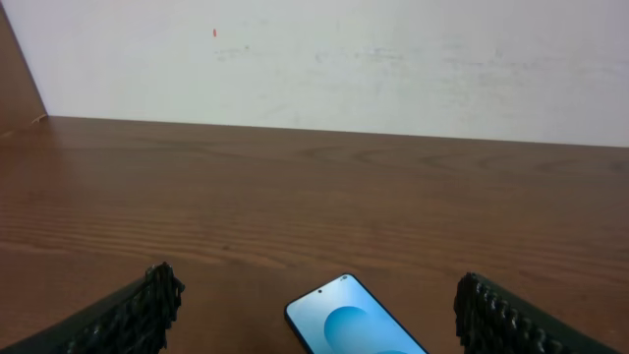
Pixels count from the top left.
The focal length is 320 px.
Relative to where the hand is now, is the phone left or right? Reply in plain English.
I'm going with right.
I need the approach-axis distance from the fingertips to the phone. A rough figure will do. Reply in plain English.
Close to 11 centimeters.
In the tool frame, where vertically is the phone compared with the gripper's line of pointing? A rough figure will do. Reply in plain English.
Target offset 15 centimeters down.
